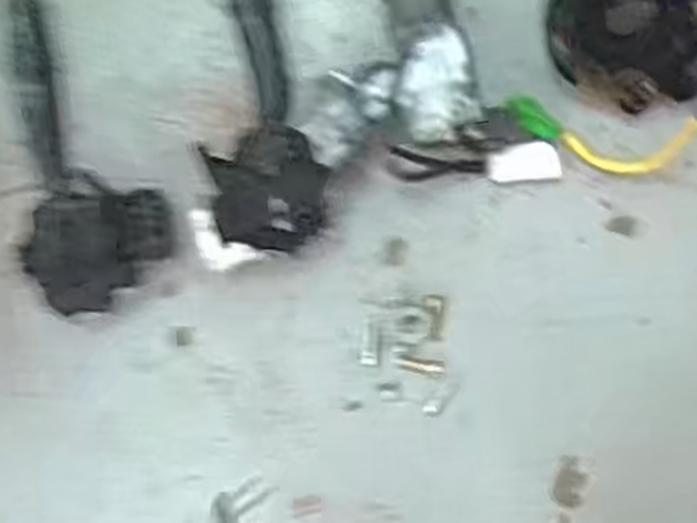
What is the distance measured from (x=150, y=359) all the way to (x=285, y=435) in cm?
9.5

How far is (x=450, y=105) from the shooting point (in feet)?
1.860

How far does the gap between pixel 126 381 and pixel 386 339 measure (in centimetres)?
16.3

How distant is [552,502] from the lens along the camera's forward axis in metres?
0.627

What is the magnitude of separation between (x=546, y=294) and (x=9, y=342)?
33.1 centimetres

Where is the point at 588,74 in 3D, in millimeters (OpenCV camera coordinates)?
(136, -107, 592)

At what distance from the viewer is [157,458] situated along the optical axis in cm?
64.6

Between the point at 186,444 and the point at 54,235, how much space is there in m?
0.152

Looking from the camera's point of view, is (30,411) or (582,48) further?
(30,411)

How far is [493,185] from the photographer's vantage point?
61.4 centimetres

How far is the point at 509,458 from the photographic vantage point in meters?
0.627

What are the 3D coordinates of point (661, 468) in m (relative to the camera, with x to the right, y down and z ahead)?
(0.184, 0.122, 0.622)

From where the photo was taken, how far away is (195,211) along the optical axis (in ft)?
1.979

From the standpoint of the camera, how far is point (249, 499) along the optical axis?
2.115ft

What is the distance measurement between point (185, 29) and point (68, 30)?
0.075 metres

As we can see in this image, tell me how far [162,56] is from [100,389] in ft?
0.682

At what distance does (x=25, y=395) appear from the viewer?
0.646 meters

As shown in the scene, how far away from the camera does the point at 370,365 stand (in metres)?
0.626

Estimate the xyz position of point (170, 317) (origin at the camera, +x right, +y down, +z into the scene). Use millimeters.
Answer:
(-109, 34, 633)
